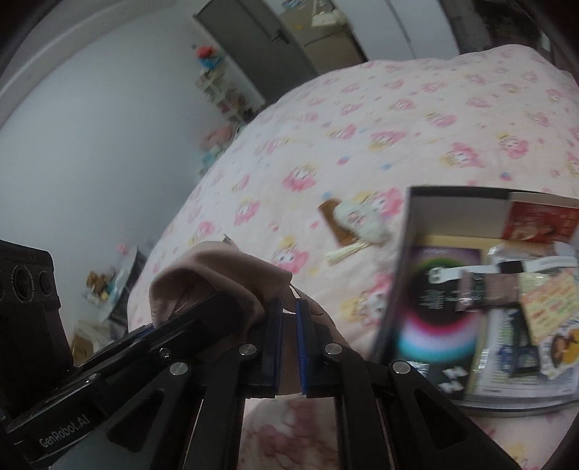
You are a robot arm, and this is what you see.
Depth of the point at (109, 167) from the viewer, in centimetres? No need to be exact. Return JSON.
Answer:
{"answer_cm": 142}
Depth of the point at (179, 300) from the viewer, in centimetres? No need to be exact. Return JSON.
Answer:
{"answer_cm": 9}
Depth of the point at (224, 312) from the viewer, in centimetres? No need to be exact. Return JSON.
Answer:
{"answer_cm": 9}
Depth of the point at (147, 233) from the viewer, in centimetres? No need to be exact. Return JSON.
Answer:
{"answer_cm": 177}
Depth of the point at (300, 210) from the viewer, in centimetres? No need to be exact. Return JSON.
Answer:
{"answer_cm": 47}
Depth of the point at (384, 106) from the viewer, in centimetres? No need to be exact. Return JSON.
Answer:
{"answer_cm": 54}
